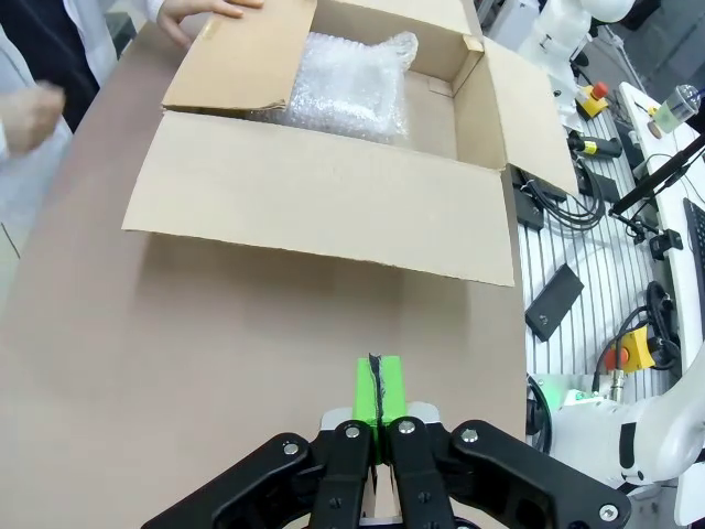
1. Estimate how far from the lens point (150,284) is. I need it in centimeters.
37.0
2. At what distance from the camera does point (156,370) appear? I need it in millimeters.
343
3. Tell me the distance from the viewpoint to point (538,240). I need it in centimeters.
68.0
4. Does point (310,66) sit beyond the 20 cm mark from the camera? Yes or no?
Yes
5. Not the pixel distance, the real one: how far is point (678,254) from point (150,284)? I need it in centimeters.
99.5
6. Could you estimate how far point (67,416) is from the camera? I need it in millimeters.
304
